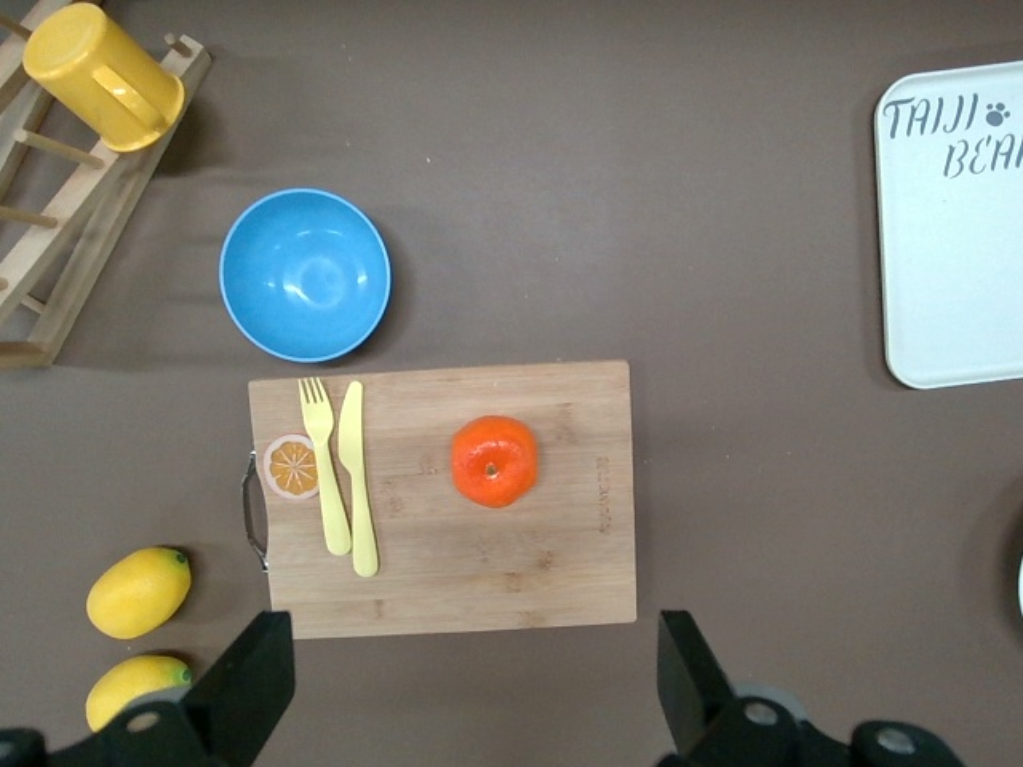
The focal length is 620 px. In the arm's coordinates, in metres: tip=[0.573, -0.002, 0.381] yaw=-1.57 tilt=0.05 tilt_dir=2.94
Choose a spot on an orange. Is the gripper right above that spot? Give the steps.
Orange: at (496, 446)
Where the gripper would land: (509, 401)
Error right in the image ~ -0.010 m
Error up in the image ~ -0.027 m
Image right, in the arm's axes = (cos(yaw), sin(yaw)) = (cos(-1.57), sin(-1.57)) = (0.001, -1.000)
Image up, in the arm's axes = (-sin(yaw), cos(yaw)) = (1.000, 0.001)
Move = error right * image right + error up * image up = -0.010 * (0.001, -1.000) + (-0.027) * (1.000, 0.001) = (-0.027, 0.010) m
Goal = tip + move = (0.573, -0.002) + (-0.027, 0.010) = (0.546, 0.008) m
Distance to move = sqrt((-0.027)**2 + 0.010**2) = 0.029 m
Lined up (within 0.02 m)? 0.029 >= 0.02, so no
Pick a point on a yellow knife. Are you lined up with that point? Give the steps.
Yellow knife: at (349, 427)
Where the gripper would land: (509, 401)
Error right in the image ~ -0.140 m
Error up in the image ~ -0.019 m
Image right, in the arm's axes = (cos(yaw), sin(yaw)) = (cos(-1.57), sin(-1.57)) = (0.001, -1.000)
Image up, in the arm's axes = (-sin(yaw), cos(yaw)) = (1.000, 0.001)
Move = error right * image right + error up * image up = -0.140 * (0.001, -1.000) + (-0.019) * (1.000, 0.001) = (-0.019, 0.140) m
Goal = tip + move = (0.573, -0.002) + (-0.019, 0.140) = (0.554, 0.138) m
Distance to move = sqrt((-0.019)**2 + 0.140**2) = 0.141 m
Lined up (within 0.02 m)? 0.141 >= 0.02, so no
